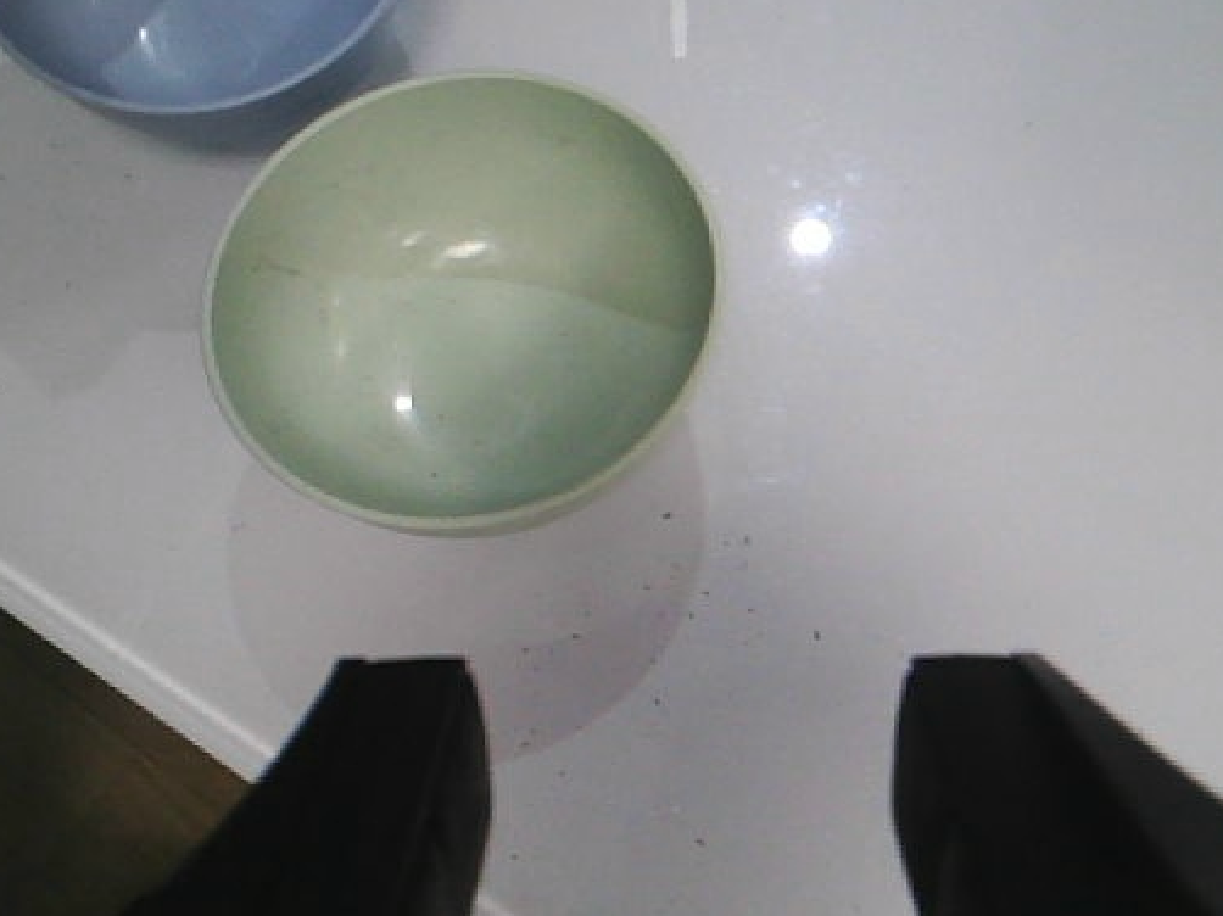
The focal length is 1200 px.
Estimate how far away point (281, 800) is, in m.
0.09
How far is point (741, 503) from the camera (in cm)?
34.3
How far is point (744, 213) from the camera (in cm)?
38.3
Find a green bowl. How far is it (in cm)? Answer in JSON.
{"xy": [461, 288], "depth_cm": 35.7}
